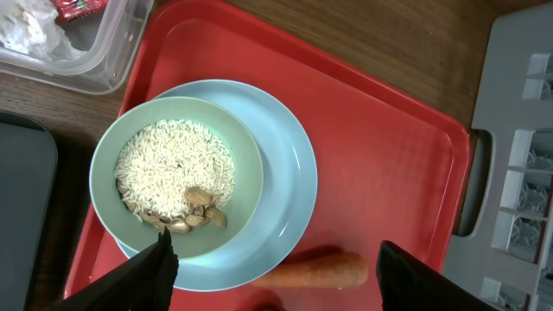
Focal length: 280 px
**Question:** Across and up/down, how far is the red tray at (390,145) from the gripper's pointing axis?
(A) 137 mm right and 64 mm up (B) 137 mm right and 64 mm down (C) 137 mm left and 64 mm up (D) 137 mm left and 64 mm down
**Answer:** (B) 137 mm right and 64 mm down

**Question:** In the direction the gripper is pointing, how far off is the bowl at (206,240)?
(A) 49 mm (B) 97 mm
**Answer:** (B) 97 mm

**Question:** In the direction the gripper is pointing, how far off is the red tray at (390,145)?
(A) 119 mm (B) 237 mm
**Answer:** (B) 237 mm

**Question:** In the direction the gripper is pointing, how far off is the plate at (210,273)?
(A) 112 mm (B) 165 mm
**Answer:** (A) 112 mm

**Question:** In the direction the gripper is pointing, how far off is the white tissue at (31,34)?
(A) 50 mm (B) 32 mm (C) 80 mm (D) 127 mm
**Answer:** (D) 127 mm

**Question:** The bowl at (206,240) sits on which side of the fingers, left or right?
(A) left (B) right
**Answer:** (A) left

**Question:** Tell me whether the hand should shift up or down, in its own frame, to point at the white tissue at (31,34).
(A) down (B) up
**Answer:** (B) up

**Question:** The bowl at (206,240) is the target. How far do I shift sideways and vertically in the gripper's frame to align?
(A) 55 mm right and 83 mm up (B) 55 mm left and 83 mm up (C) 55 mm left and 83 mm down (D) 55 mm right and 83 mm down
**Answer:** (C) 55 mm left and 83 mm down

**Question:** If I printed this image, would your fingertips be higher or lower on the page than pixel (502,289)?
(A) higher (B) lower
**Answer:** (A) higher

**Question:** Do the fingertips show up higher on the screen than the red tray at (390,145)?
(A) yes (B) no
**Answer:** (B) no

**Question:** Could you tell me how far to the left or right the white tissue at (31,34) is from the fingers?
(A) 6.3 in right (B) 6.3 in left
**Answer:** (B) 6.3 in left

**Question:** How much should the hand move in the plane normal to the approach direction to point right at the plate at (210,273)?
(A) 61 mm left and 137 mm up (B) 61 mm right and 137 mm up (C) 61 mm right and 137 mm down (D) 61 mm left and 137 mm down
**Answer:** (D) 61 mm left and 137 mm down

